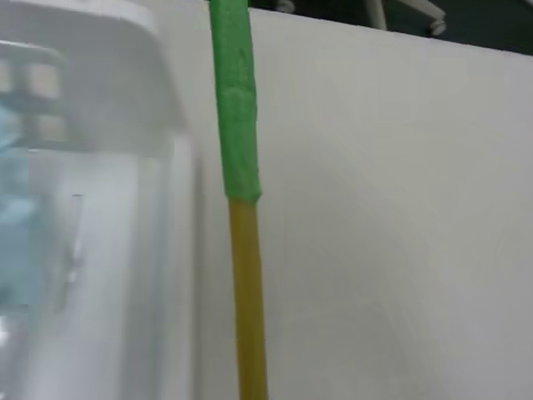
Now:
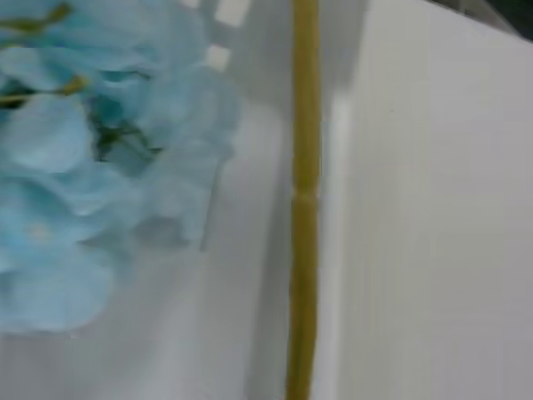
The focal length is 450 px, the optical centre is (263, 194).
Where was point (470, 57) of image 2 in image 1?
[332, 61]
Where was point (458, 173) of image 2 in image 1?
[324, 177]
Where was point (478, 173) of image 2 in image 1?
[345, 172]
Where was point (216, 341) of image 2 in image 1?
[81, 391]
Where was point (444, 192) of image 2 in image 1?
[311, 198]
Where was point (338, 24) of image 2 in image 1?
[147, 77]
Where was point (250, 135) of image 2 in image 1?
[103, 187]
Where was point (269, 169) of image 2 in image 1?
[125, 216]
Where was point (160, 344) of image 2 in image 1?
out of view
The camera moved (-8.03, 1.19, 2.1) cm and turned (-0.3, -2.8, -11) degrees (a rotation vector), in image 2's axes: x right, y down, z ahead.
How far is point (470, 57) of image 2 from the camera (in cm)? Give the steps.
Same point in image 1: (332, 61)
Lens distortion: small
With the camera's turn undone = (332, 61) rotated by (0.3, 2.8, 11) degrees = (379, 75)
Disparity in x = 379 - 470 = -91 px
Pixels from centre = 379 - 263 = 116 px
Depth = (focal length * move right - pixels from centre * move ahead) / disparity = (450 * (-8.03) - 116 * 2.1) / (-91) = (-3613.5 - 243.6) / (-91) = -3857.1 / (-91) = 42.4 cm
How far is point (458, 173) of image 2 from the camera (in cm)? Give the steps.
Same point in image 1: (324, 177)
Lens distortion: small
With the camera's turn undone = (324, 177) rotated by (0.3, 2.8, 11) degrees = (349, 189)
Disparity in x = 349 - 458 = -109 px
Pixels from centre = 349 - 263 = 86 px
Depth = (focal length * move right - pixels from centre * move ahead) / disparity = (450 * (-8.03) - 86 * 2.1) / (-109) = (-3613.5 - 180.6) / (-109) = -3794.1 / (-109) = 34.8 cm
